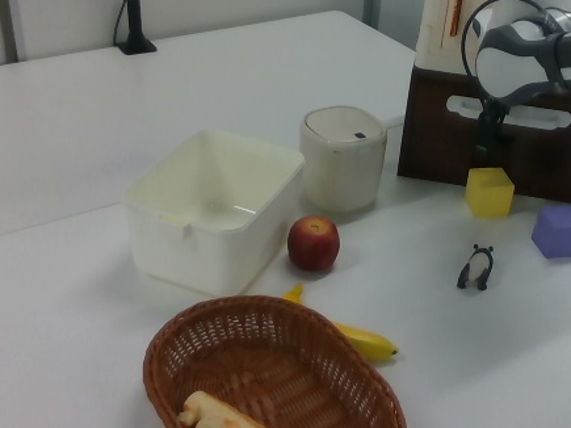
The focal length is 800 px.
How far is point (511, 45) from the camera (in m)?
0.962
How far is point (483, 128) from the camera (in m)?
1.203
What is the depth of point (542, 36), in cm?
97.9
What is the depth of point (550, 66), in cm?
91.8
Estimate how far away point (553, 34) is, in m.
0.983
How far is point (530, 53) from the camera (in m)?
0.936
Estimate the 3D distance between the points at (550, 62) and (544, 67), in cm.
1.3
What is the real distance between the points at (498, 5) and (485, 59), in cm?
11.5
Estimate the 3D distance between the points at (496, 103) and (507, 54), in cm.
23.6
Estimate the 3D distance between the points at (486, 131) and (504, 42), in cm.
25.1
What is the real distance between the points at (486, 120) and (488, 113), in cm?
1.1
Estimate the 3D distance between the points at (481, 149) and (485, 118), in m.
0.082
